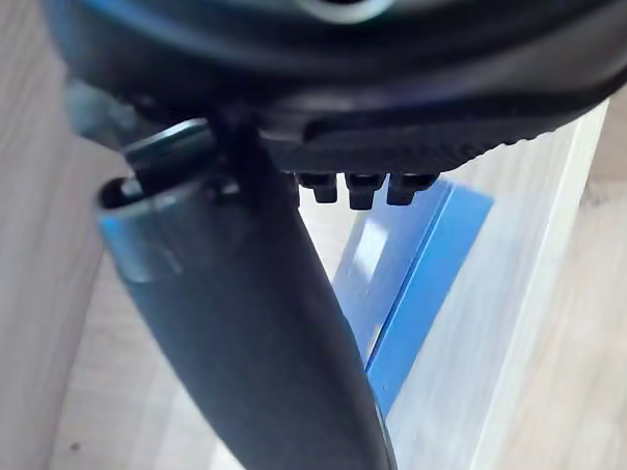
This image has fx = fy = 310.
Input: The point at (254, 292): less than 10cm from camera? True or false?
Output: true
Input: Relative to the point at (212, 342), how far back does the point at (501, 321) sit? [centimeters]
Output: From the viewpoint, the point at (501, 321) is farther than the point at (212, 342) by approximately 11.9cm.
Input: From the point at (254, 292), how far is the point at (212, 342)? [centimeters]
Output: Taking depth into account, the point at (254, 292) and the point at (212, 342) are 1.7cm apart.
Input: With the point at (144, 151) as zero, what's the depth of the point at (612, 469)? [centimeters]
Output: Relative to the camera, the point at (612, 469) is deeper than the point at (144, 151) by 34.4cm.
